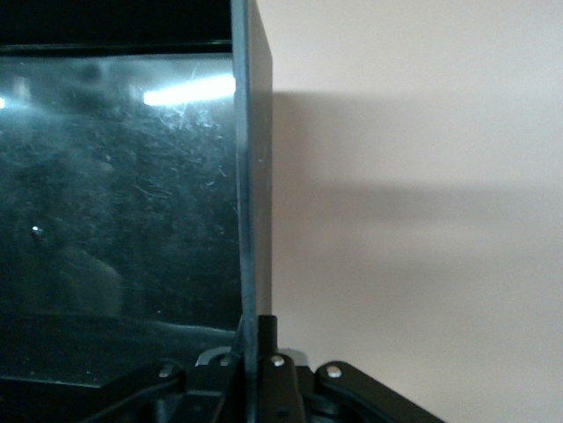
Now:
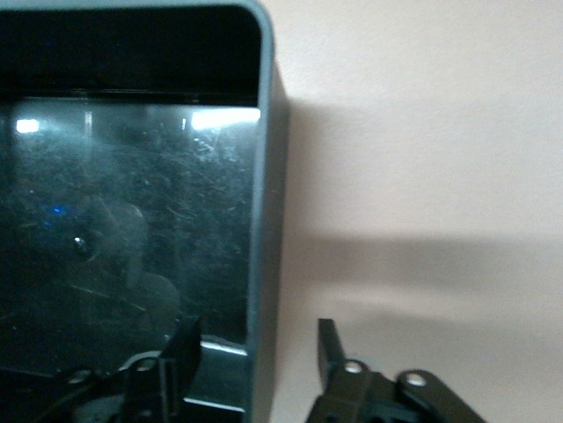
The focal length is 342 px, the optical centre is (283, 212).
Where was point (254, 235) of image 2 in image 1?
moved
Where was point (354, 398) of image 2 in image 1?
on the gripper
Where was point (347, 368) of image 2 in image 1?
on the gripper
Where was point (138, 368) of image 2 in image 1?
on the gripper
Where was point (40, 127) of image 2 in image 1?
out of view
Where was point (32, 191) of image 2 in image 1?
out of view
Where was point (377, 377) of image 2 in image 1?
on the gripper
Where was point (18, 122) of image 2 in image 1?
out of view
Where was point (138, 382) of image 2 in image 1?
on the gripper
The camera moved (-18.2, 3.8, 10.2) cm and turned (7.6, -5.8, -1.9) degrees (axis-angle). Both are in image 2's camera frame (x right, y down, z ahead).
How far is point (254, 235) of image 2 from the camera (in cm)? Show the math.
In image 1: it moved, so can't triangulate
Depth by eye ≈ 12.2 cm
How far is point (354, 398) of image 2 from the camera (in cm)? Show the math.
In image 1: it moves with the camera, so can't triangulate
Depth by eye ≈ 9.6 cm
